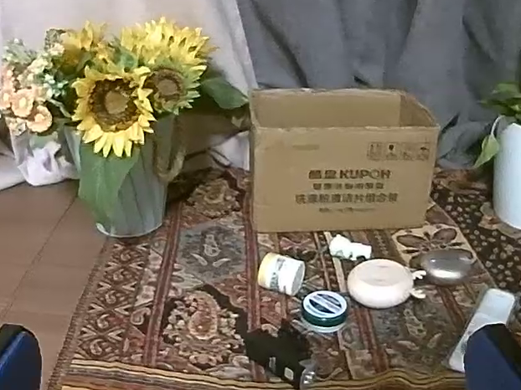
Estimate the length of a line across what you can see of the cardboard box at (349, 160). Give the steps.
Physical size: about 22.8 cm
Edge pixels: (251, 160), (435, 160)
Apparent size = 435 - 251 = 184 px
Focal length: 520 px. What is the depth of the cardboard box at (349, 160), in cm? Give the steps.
Distance = focal length * physical size / apparent size = 520 * 22.8 / 184 = 64.4 cm
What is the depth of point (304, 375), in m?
0.43
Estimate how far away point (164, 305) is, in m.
0.53
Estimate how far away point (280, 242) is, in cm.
64.1
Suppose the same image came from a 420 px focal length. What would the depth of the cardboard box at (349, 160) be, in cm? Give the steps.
Distance = focal length * physical size / apparent size = 420 * 22.8 / 184 = 52.0 cm
